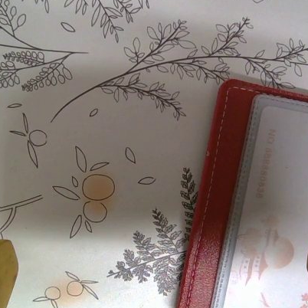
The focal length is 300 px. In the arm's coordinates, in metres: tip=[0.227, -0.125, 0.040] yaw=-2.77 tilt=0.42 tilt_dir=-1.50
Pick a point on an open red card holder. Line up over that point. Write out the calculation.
Open red card holder: at (205, 211)
Going straight down, the gripper lands at: (154, 221)
Error right in the image ≈ 0.021 m
Error up in the image ≈ 0.005 m
Image right, in the arm's axes = (cos(yaw), sin(yaw)) = (cos(-2.77), sin(-2.77)) = (-0.932, -0.363)
Image up, in the arm's axes = (-sin(yaw), cos(yaw)) = (0.363, -0.932)
Move = error right × image right + error up × image up = 0.021 × (-0.932, -0.363) + 0.005 × (0.363, -0.932) = (-0.018, -0.012) m
Target = tip + move = (0.227, -0.125) + (-0.018, -0.012) = (0.209, -0.137) m
Distance to move = √((-0.018)² + (-0.012)²) = 0.022 m
Lined up before the move (within 0.02 m)? 0.022 ≥ 0.02, so no
